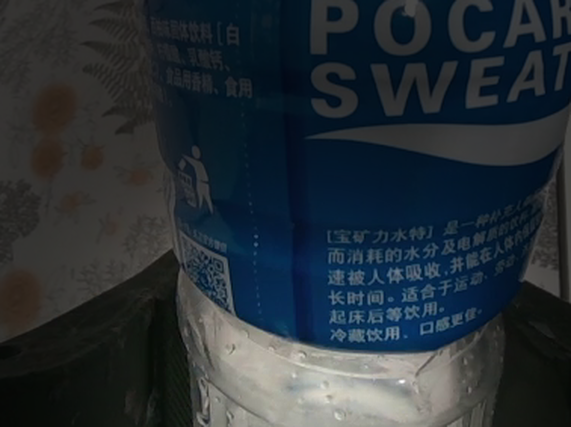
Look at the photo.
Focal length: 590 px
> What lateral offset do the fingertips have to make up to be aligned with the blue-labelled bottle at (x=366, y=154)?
It's 0.3 centimeters right.
